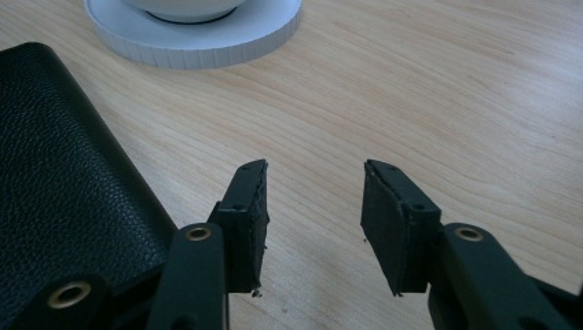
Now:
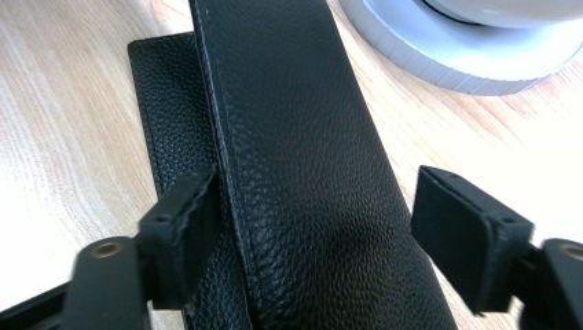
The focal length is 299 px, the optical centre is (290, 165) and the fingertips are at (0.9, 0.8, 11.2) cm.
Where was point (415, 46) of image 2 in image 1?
[162, 46]
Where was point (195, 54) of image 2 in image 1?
out of view
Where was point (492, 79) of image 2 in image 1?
[233, 45]
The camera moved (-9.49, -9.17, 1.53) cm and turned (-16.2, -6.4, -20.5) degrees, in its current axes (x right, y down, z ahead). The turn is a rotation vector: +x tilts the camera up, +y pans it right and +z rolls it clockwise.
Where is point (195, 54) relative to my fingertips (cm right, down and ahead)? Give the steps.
Same point in image 1: out of view, so can't triangulate
Depth by eye ≈ 13.3 cm
Right of the camera = (x − centre x) × depth ÷ focal length = (195 − 290) × 13.3 ÷ 299 = -4.2 cm
Down from the camera = (y − centre y) × depth ÷ focal length = (54 − 165) × 13.3 ÷ 299 = -4.9 cm
From the fingertips = (right, down, depth) − fingertips = (-4.2, -4.9, 13.3) − (0.9, 0.8, 11.2) = (-5.1, -5.7, 2.1) cm
Between the fingers? no
